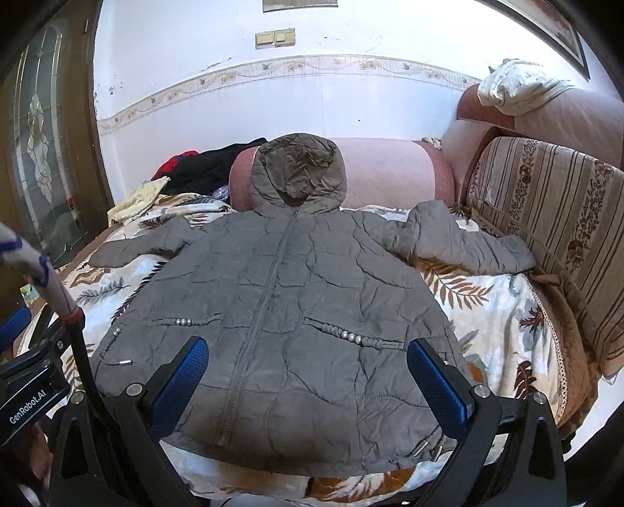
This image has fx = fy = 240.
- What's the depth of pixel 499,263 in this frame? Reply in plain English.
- The camera sees pixel 499,263 at a depth of 40.3 centimeters.
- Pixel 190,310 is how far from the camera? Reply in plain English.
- From the viewpoint of this photo, pixel 190,310 is 34.5 centimeters away.
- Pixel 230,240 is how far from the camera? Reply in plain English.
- Pixel 230,240 sits 51.7 centimeters from the camera.
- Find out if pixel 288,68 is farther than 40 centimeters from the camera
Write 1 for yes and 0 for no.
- 1
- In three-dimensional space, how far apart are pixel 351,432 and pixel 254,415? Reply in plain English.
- Going straight from pixel 351,432 to pixel 254,415 covers 10.1 centimeters.
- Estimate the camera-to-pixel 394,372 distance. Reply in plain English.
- From the viewpoint of this photo, pixel 394,372 is 24.2 centimeters away.
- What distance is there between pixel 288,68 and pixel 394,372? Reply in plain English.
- Taking depth into account, pixel 288,68 and pixel 394,372 are 108.5 centimeters apart.
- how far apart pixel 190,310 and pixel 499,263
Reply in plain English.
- The actual distance between pixel 190,310 and pixel 499,263 is close to 61.3 centimeters.
